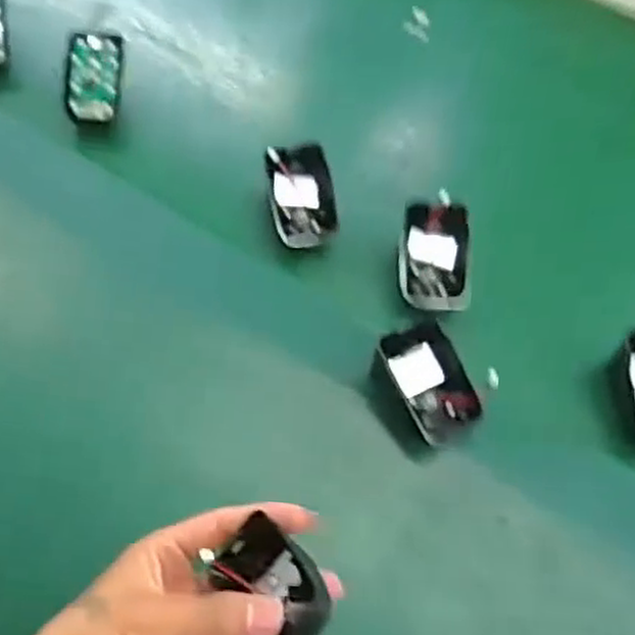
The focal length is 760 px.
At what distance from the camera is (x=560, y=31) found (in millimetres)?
843

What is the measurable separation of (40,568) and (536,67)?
70.7cm

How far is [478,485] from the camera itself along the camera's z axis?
1.511 ft

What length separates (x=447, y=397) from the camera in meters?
0.469

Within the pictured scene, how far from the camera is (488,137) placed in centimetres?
92.4

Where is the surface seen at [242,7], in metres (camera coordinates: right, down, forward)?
(-0.100, -0.366, 0.934)

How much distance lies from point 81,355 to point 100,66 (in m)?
0.219

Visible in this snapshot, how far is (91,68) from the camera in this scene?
561 mm

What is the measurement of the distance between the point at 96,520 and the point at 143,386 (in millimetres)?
102

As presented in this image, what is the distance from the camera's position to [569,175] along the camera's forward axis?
0.877 m

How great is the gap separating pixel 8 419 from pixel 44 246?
126 mm

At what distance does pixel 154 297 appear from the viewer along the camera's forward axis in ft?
1.797

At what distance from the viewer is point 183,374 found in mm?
549

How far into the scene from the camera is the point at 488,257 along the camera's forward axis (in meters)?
0.953

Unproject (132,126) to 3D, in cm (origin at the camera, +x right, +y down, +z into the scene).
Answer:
(-14.8, -14.6, 58.1)

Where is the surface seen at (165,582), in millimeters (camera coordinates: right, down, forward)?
(-72, 124, 335)

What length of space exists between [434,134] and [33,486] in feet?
2.162

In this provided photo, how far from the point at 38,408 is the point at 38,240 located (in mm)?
121
